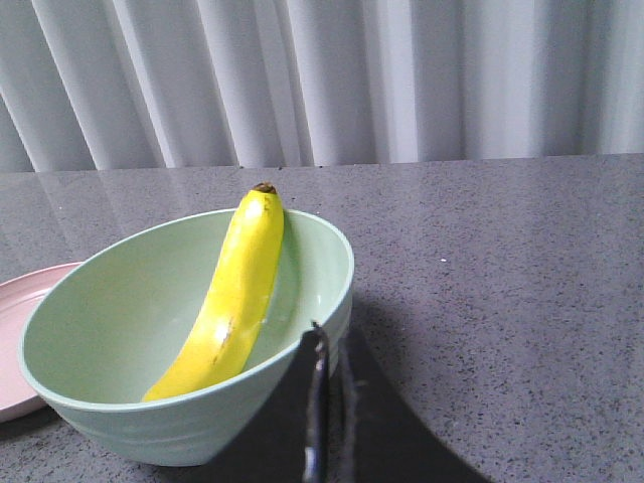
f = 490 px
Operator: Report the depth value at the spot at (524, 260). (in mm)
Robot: Its depth is about 440 millimetres.
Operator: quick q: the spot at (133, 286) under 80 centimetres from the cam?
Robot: yes
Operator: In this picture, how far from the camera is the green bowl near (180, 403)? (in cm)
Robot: The depth is 22.0 centimetres.
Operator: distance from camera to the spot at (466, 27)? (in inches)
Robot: Approximately 24.3 inches.
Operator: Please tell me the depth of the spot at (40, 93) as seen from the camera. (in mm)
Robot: Roughly 869 millimetres.
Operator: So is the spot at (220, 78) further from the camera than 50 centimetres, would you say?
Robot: yes
